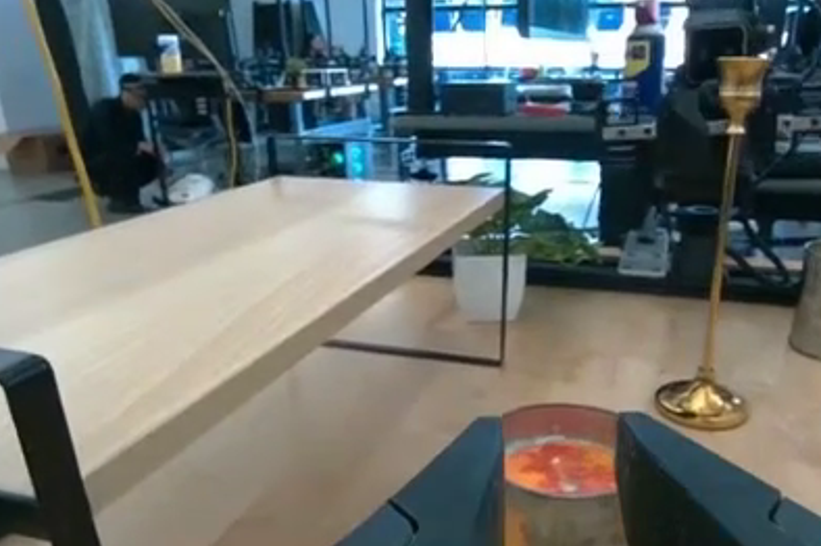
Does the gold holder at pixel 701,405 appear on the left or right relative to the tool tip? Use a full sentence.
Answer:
To bring the tool in line with the gold holder at pixel 701,405, nudge it right.
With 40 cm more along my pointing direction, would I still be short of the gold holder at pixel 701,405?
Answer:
No
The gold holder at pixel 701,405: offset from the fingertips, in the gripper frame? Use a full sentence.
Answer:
Move the gripper 13.6 cm to the right, 16.2 cm down and 32.7 cm forward.
